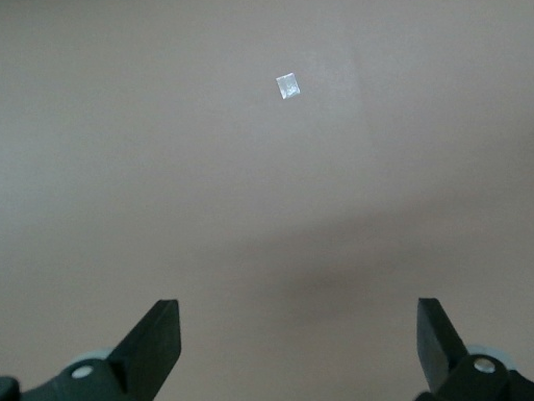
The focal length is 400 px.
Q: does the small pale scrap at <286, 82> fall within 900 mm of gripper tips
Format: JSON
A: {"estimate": true}
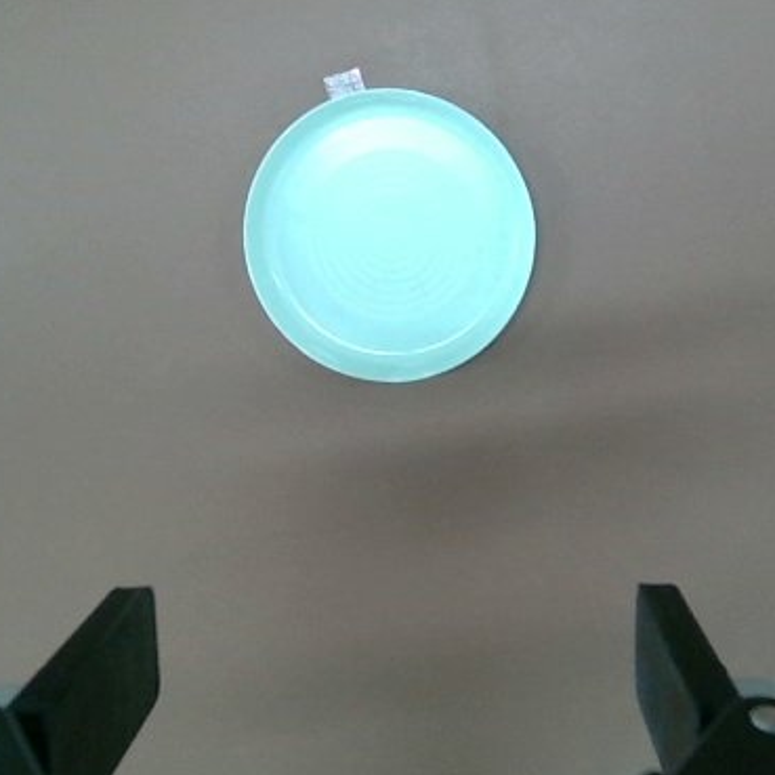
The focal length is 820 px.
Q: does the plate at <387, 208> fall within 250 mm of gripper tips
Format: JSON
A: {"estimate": false}
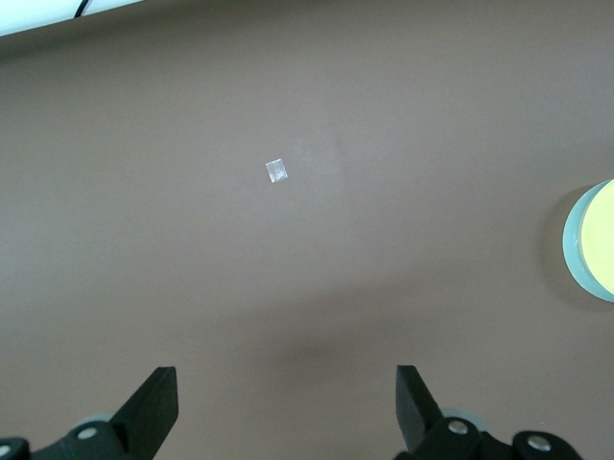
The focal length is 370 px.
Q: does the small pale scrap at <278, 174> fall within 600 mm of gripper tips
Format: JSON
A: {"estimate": true}
